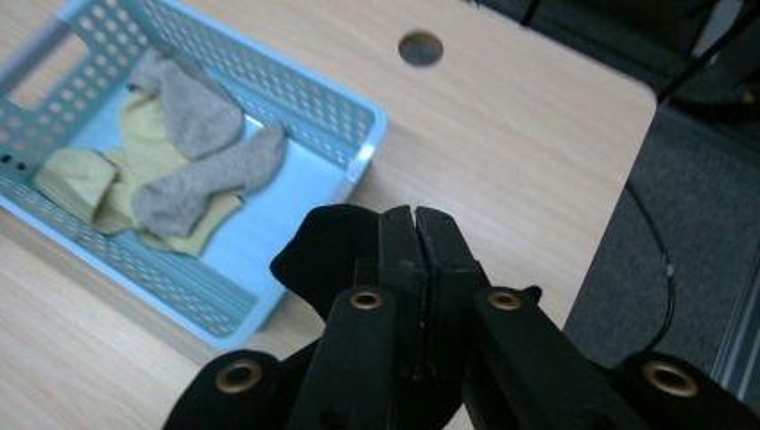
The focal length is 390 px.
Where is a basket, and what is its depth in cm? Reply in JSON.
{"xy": [214, 291], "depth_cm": 34.2}
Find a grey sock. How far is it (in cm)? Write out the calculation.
Location: (169, 201)
Edge pixels: (142, 221), (284, 153)
Span in the image = sqrt((284 - 142)^2 + (221 - 153)^2) = 157 px
True span ≈ 13.8 cm
Distance = focal length * true span / span in the image = 390 * 13.8 / 157 = 34.3 cm
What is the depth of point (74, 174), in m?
0.365
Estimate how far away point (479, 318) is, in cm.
6.8
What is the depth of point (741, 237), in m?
1.053
